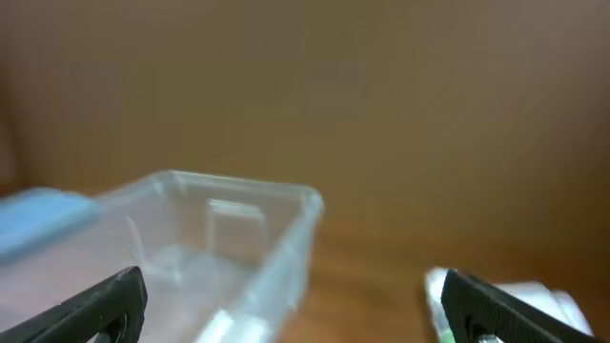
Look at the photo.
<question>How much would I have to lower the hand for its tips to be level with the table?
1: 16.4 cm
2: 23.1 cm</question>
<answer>2</answer>
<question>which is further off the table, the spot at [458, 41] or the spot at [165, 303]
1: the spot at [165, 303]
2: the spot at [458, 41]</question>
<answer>2</answer>
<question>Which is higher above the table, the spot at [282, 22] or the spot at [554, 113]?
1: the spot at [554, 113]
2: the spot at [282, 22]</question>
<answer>2</answer>
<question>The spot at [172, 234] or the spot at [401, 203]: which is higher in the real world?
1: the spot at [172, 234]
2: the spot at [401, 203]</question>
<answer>2</answer>
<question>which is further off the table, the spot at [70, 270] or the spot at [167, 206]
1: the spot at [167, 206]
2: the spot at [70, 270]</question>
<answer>1</answer>
